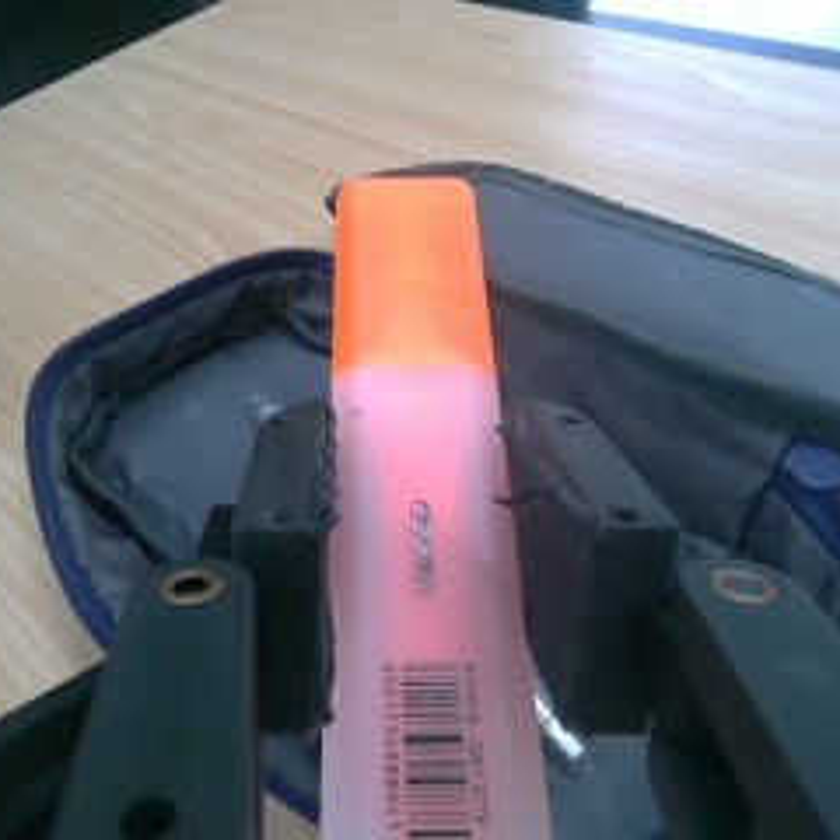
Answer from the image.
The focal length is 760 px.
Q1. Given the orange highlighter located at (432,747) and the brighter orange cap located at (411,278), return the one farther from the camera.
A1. The brighter orange cap.

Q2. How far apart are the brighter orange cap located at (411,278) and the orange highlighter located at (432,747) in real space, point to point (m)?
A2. 0.055 m.

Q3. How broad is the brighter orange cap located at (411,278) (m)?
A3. 0.018 m.

